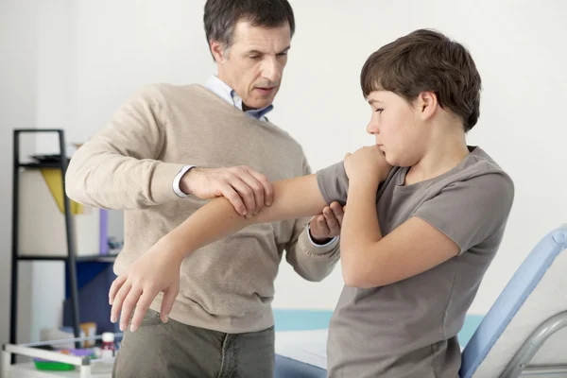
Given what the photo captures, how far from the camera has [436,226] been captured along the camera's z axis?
109cm

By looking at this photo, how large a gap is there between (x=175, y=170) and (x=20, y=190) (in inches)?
84.2

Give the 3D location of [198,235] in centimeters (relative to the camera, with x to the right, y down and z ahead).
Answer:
(-15, 8, 125)

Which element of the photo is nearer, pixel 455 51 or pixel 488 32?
pixel 455 51

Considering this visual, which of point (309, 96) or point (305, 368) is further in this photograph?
point (309, 96)

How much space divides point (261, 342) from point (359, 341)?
1.94 feet

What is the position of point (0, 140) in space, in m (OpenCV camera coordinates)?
(-1.39, -0.24, 3.55)

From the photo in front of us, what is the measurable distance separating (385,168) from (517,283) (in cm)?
29

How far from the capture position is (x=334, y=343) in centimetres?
119

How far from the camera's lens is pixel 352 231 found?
1.13 metres

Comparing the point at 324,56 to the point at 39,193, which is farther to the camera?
the point at 324,56

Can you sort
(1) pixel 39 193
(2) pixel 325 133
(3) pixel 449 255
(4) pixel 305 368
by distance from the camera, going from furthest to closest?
(2) pixel 325 133 > (1) pixel 39 193 > (4) pixel 305 368 > (3) pixel 449 255

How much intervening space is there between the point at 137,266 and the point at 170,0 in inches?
120

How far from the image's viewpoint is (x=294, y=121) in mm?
3875

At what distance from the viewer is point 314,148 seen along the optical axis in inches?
151

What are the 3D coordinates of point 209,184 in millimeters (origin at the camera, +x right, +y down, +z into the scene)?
(-133, -8, 1298)

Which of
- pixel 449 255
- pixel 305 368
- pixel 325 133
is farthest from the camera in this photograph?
pixel 325 133

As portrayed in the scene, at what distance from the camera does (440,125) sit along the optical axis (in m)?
1.21

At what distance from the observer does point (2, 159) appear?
140 inches

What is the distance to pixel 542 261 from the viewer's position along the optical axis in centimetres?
111

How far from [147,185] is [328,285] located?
2.52 metres

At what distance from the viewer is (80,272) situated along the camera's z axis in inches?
147

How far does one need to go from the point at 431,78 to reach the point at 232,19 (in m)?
0.76
